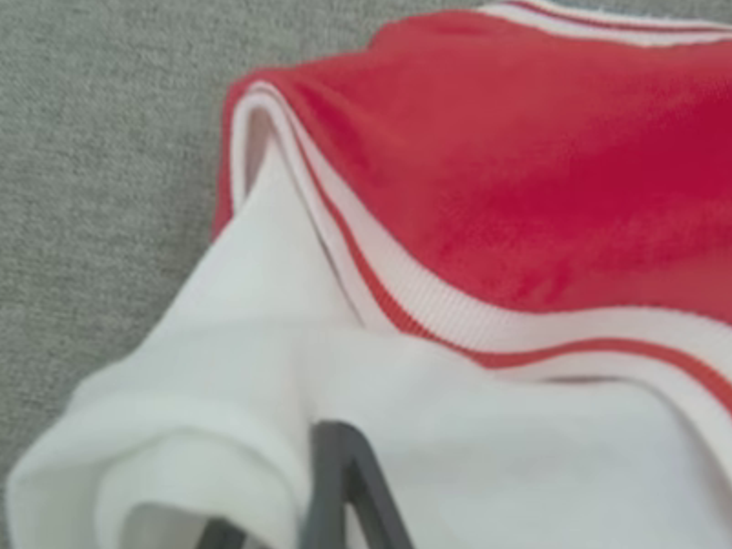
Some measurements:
In this image, the depth of the spot at (455, 245) is roughly 0.142 m.
The image puts the spot at (537, 312) at a depth of 0.137 m.
The range from the camera to the spot at (349, 489) is 0.091 m.
The camera is separated from the spot at (683, 152) by 0.148 m.
In camera coordinates, the spot at (13, 227) has a depth of 0.143 m.
The distance from the camera to the spot at (453, 332) is 0.133 m.
In this image, the depth of the spot at (219, 26) is roughly 0.168 m.
